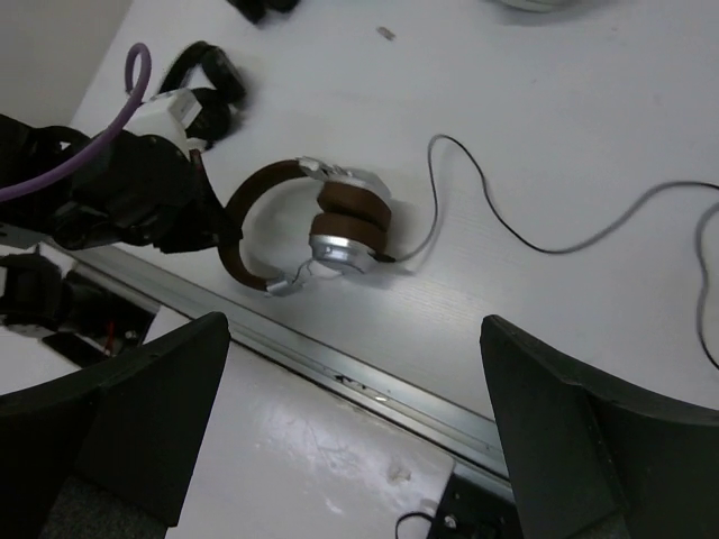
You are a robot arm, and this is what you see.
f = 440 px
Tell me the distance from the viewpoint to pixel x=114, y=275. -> 628mm
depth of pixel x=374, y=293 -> 469mm
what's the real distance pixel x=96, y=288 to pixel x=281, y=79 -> 392mm
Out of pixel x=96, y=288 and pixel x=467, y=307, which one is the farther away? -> pixel x=96, y=288
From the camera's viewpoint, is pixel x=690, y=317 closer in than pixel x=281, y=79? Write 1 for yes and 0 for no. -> 1
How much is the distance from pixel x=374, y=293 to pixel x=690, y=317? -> 282mm
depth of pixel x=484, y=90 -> 482mm
